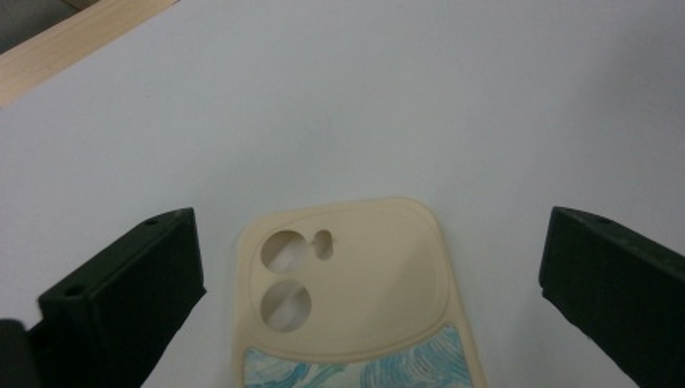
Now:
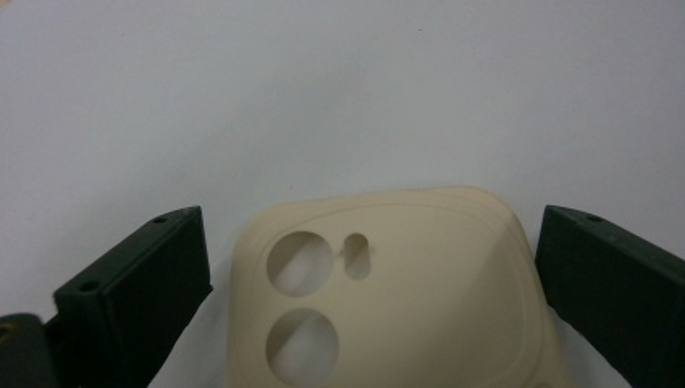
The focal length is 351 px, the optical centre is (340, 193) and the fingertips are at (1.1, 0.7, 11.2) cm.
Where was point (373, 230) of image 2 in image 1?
[336, 227]
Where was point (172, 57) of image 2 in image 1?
[187, 110]
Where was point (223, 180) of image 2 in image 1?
[229, 198]
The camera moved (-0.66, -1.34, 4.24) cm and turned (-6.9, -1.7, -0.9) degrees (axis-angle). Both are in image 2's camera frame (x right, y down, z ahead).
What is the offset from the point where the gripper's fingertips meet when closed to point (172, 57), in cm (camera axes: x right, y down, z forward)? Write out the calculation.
In image 1: (187, 110)
Lens distortion: small
With the camera's turn undone = (187, 110) rotated by (6.9, 1.7, 0.9) degrees = (196, 63)
Shift in x = 196 - 172 = 24 px
Pixels from centre = 196 - 340 = -144 px
Depth = (focal length * move right - pixels from centre * move ahead) / shift = (351 * (-0.66) - (-144) * 4.24) / 24 = (-231.66 - (-610.56)) / 24 = 378.9 / 24 = 15.8 cm
Right of the camera ≈ -7.7 cm
Down from the camera ≈ -6.2 cm
From the fingertips = (right, down, depth) - fingertips = (-7.7, -6.2, 15.8) - (1.1, 0.7, 11.2) = (-8.8, -6.9, 4.6) cm
Between the fingers? no
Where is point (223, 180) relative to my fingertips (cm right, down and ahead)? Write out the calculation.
In image 1: (229, 198)
Lens distortion: small
With the camera's turn undone = (229, 198) rotated by (6.9, 1.7, 0.9) degrees = (240, 154)
Shift in y = 154 - 180 = -26 px
Pixels from centre = 154 - 193 = -39 px
Depth = (focal length * move down - pixels from centre * move ahead) / shift = (351 * (-1.34) - (-39) * 4.24) / (-26) = (-470.34 - (-165.36)) / (-26) = -304.98 / (-26) = 11.7 cm
Right of the camera = (x - centre x) * depth / focal length = (223 - 340) * 11.7 / 351 = -3.9 cm
Down from the camera = (y - centre y) * depth / focal length = (180 - 193) * 11.7 / 351 = -0.4 cm
From the fingertips = (right, down, depth) - fingertips = (-3.9, -0.4, 11.7) - (1.1, 0.7, 11.2) = (-5.0, -1.1, 0.5) cm
Between the fingers? maybe
